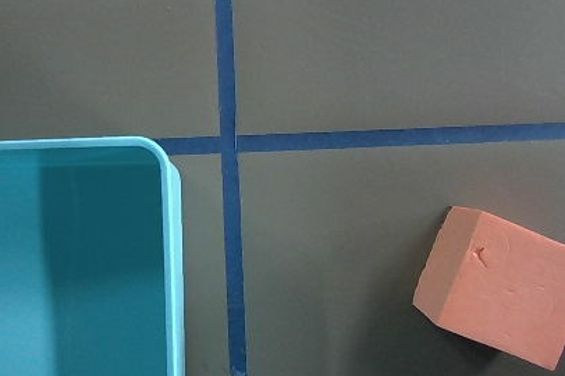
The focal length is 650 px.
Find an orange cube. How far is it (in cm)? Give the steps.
Position in the image: (498, 283)
Opposite edges: (480, 341), (525, 229)
Span in pixels = sqrt((525 - 480)^2 + (341 - 229)^2) = 121 px
Actual span ≈ 5.9 cm
Distance = focal length * actual span / span in pixels = 650 * 5.9 / 121 = 31.7 cm
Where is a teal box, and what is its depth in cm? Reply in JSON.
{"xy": [2, 279], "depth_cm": 37.0}
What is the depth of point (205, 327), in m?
0.37
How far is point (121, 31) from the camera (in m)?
0.37
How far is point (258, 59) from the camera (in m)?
0.37
